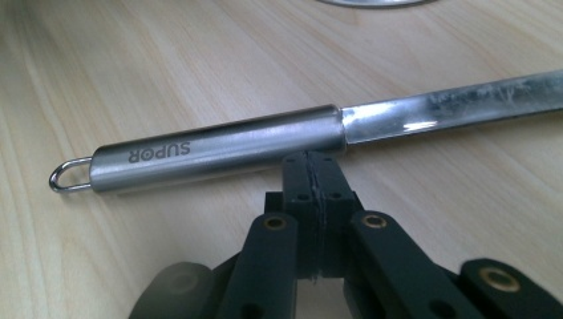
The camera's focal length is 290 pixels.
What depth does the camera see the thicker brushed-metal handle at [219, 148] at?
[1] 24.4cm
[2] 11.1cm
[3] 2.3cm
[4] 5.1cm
2
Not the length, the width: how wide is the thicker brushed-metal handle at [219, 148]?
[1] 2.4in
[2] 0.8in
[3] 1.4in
2
